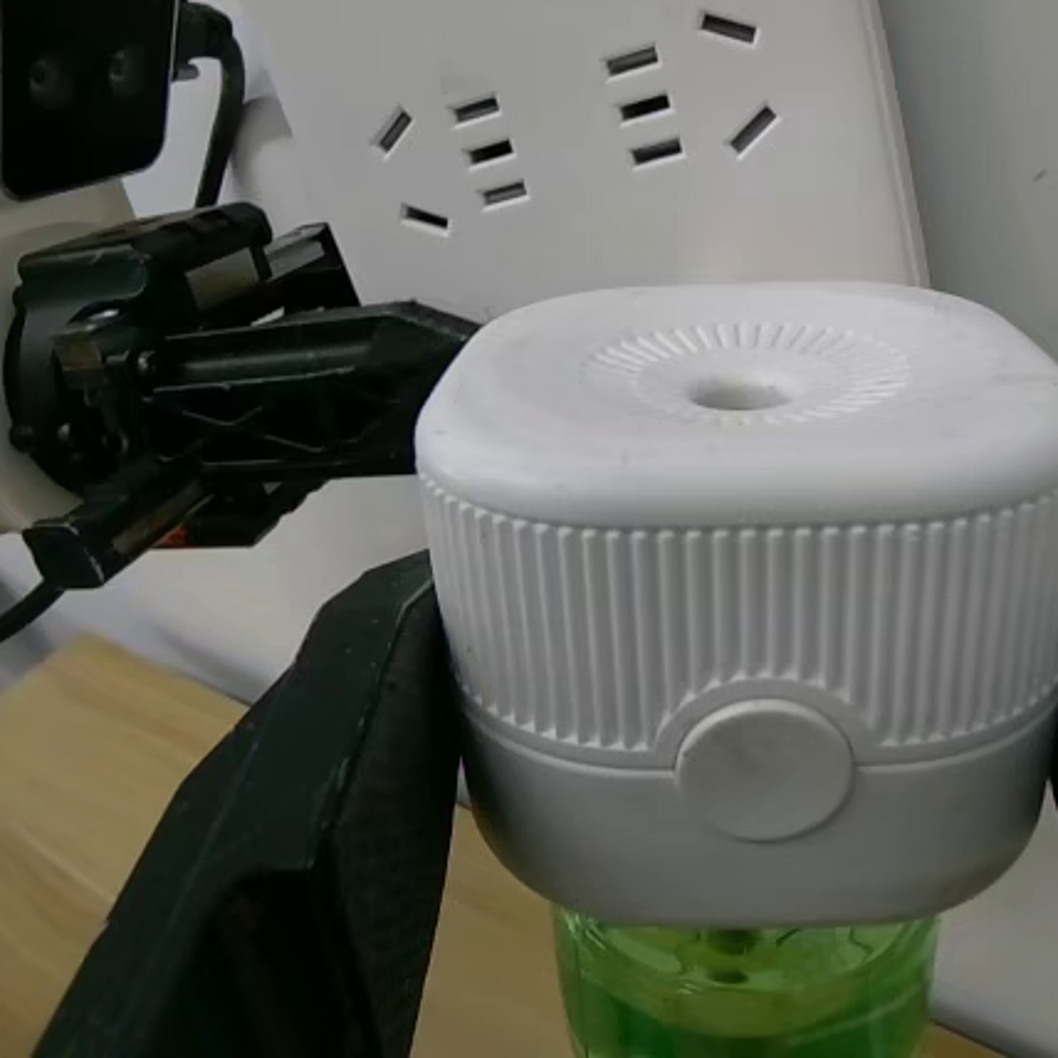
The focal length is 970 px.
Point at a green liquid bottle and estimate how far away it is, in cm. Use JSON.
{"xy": [732, 997], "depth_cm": 8.8}
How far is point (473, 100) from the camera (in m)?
0.140
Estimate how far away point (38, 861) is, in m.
0.429
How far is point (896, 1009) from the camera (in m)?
0.096
